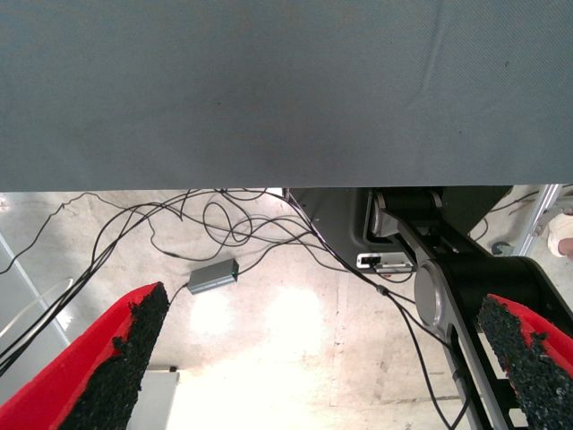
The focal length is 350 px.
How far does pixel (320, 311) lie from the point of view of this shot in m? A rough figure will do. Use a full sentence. By my estimate, pixel (320, 311) is 1.67 m from the camera.
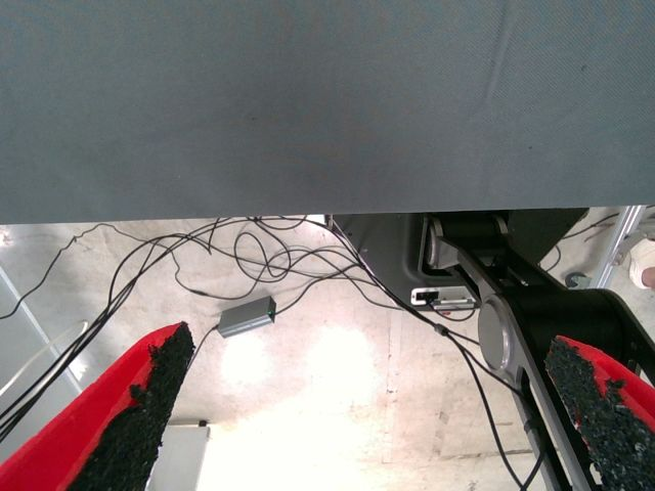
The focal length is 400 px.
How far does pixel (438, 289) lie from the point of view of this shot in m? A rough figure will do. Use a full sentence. By my estimate, pixel (438, 289) is 1.04 m from the camera.
